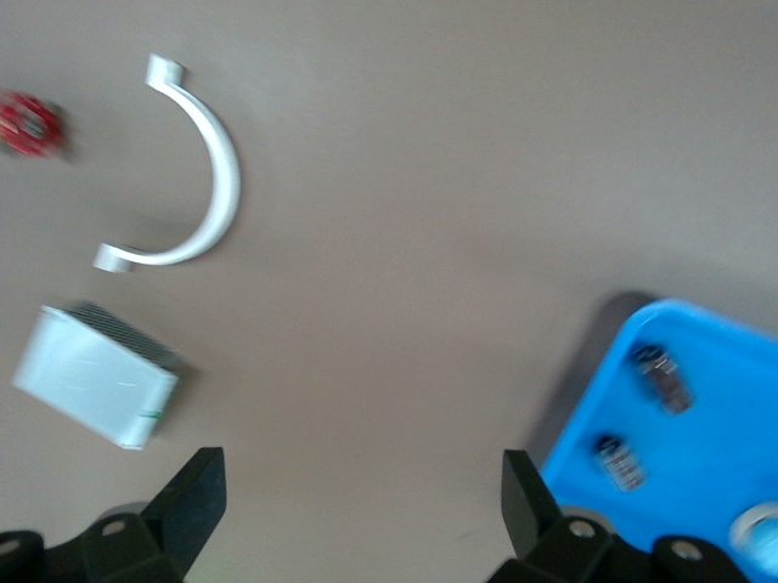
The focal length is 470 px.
Input: Operator check: the tray at [717, 412] left or right of TCP?
Output: right
Input: How much reach is still needed along the approach axis to get level with the tray at [717, 412] in centimeters?
Output: 28.0 cm
Input: How far ahead along the tool axis is the white box at [99, 374] from the TCP in centimeters?
Output: 28.2 cm
Input: How big is the sideways gap from the hand to the white box at [99, 374], and which way in centimeters?
Output: 27.2 cm to the left
